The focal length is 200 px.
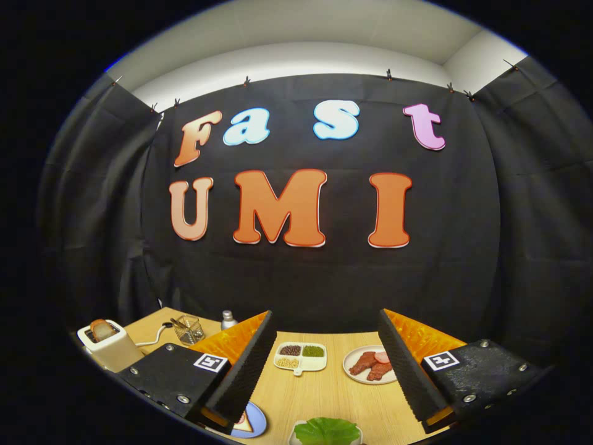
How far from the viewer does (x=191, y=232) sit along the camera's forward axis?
34.67 inches

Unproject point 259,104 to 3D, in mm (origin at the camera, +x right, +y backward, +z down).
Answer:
(-198, -777, -623)

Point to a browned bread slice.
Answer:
(102, 329)

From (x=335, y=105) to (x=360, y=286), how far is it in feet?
2.719

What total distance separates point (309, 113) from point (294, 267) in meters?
0.706

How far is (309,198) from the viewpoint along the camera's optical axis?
2.343 ft

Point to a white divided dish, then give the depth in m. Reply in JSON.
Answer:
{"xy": [299, 356], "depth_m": 0.487}

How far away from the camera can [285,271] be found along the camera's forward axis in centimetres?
75.5

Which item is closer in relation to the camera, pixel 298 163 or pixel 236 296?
pixel 298 163

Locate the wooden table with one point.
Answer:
[329, 389]

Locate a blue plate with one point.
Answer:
[255,420]

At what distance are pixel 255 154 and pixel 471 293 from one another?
1.138 m

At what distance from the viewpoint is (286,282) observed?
755mm

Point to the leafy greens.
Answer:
(327, 431)

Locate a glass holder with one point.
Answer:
(189, 329)

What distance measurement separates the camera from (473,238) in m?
0.574

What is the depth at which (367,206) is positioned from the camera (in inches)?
26.50

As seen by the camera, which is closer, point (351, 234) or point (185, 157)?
point (351, 234)

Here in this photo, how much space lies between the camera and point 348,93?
683mm

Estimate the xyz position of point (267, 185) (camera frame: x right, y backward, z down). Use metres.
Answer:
(-0.114, -0.752, -0.159)

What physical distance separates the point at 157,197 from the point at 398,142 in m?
1.232

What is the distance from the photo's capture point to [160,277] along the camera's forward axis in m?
0.985

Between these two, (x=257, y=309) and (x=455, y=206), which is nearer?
(x=455, y=206)
